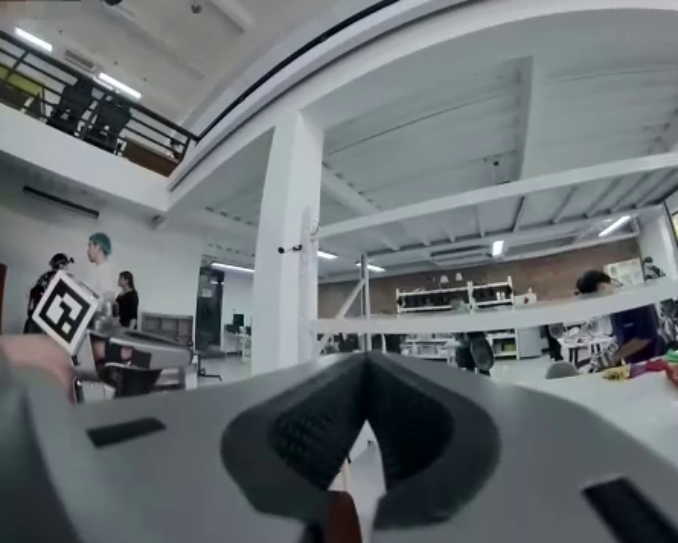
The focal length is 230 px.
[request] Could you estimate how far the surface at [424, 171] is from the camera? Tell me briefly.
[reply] 216 cm from the camera.
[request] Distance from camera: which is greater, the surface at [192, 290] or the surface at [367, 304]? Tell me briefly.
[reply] I'd go with the surface at [192, 290].
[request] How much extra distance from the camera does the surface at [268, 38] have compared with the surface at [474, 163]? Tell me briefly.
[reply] Roughly 36 cm.
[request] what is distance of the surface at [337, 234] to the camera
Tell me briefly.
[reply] The camera is 102 cm from the surface at [337, 234].
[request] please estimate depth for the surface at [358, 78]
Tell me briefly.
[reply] Looks like 94 cm.
